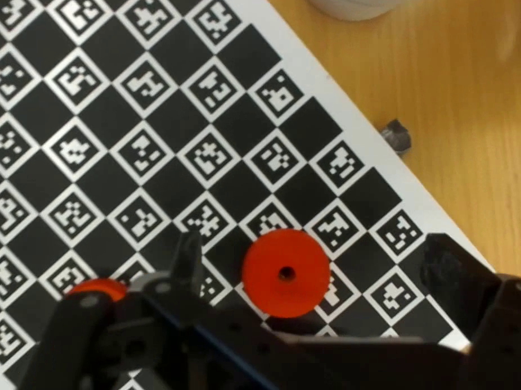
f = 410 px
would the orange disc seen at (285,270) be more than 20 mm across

yes

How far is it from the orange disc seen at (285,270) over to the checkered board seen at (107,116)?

98 mm

